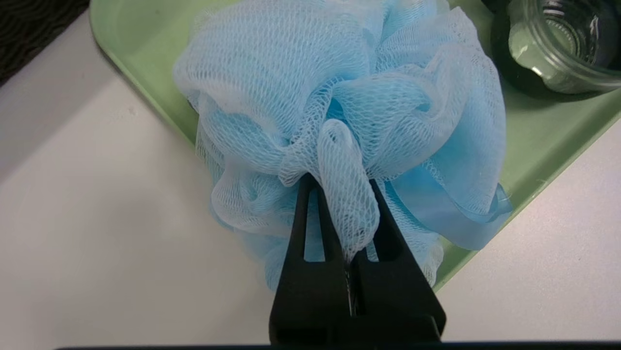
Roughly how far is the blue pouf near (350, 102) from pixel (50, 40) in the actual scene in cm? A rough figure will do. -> 20
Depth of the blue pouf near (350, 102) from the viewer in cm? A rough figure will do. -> 10
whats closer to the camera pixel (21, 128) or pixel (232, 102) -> pixel (232, 102)
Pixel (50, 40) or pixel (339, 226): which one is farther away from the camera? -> pixel (50, 40)
